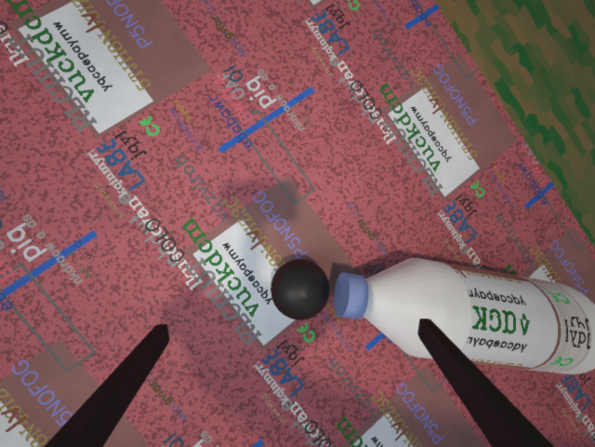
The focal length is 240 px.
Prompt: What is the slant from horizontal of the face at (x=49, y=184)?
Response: 0°

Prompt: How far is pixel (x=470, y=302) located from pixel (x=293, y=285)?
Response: 11 centimeters

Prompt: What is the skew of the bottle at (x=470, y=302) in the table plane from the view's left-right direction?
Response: 10°

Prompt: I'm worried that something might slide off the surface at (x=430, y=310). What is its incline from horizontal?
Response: 32°

